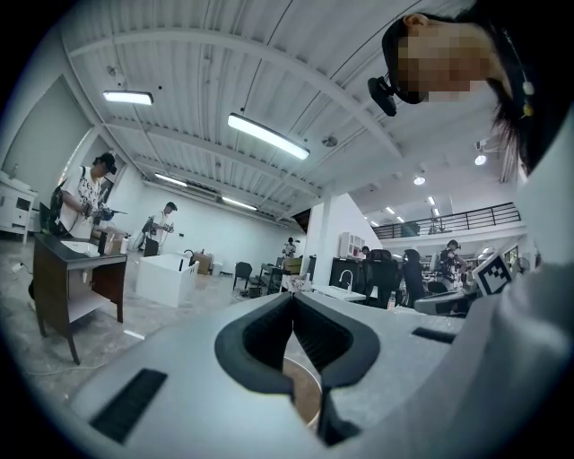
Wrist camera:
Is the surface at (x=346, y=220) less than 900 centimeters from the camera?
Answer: yes
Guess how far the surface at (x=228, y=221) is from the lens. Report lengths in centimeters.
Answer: approximately 446.1 centimeters
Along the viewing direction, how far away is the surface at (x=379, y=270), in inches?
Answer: approximately 59.6 inches
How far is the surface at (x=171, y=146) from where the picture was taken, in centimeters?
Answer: approximately 215.1 centimeters
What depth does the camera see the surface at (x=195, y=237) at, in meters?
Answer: approximately 3.958 meters
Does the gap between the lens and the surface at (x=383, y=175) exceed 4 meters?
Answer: no
